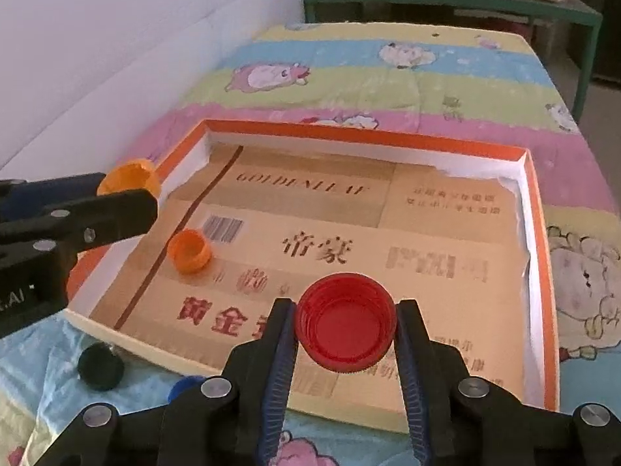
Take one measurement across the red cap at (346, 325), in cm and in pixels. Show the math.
Real size ≈ 3.0 cm
Endpoints: (346, 273), (346, 372)
Size in pixels = 372 − 273 = 99 px
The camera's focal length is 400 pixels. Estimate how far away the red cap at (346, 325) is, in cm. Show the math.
Distance from the camera = focal length × real size / size in pixels = 400 × 3.0 / 99 = 12.1 cm
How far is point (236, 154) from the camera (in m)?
0.373
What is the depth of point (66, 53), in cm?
31.0
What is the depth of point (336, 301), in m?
0.119
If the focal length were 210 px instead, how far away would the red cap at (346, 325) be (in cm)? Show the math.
Distance from the camera = focal length × real size / size in pixels = 210 × 3.0 / 99 = 6.4 cm
